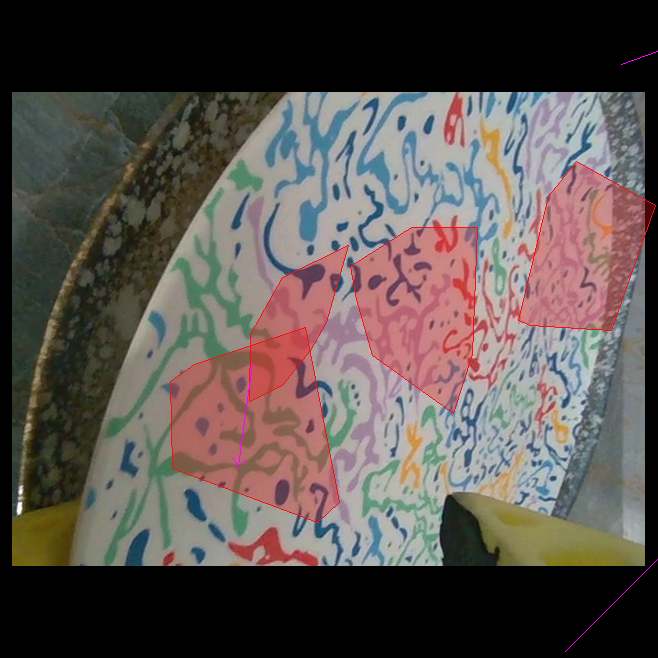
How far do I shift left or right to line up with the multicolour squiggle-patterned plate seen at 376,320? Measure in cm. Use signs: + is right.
+2.4

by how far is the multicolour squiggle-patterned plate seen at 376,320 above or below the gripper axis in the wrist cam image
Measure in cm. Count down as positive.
-2.3

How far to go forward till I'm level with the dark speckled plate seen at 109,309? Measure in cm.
1.3

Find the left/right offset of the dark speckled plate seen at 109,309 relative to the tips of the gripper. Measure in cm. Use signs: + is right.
-3.0

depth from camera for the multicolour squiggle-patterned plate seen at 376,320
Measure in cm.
12.0

